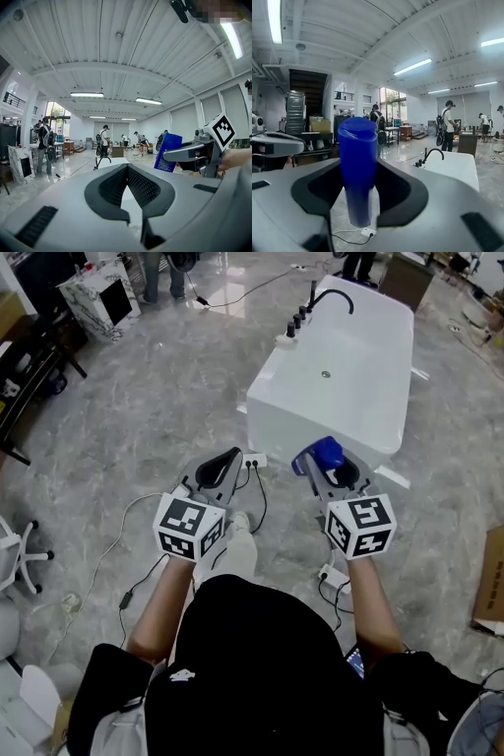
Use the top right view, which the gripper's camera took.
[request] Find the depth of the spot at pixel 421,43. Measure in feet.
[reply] 5.3
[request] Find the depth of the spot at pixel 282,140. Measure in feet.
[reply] 0.4
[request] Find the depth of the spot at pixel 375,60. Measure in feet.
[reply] 7.7
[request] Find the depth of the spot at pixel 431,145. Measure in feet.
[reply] 12.8
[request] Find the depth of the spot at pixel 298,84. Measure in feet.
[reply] 7.5
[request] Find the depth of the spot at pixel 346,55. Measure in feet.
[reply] 6.4
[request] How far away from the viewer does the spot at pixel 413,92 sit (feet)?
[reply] 17.2
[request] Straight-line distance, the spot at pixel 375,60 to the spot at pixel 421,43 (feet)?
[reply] 4.4
